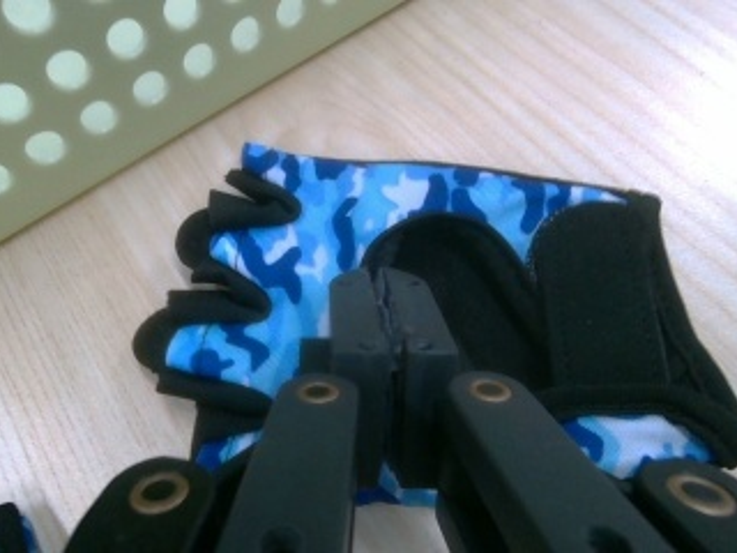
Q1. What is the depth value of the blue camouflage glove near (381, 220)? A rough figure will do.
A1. 11 cm

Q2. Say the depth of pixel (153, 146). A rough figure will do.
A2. 14 cm

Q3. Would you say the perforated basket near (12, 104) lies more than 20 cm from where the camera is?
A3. no

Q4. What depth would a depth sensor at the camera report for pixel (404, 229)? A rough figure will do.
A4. 11 cm

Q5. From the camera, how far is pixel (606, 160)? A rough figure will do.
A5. 15 cm

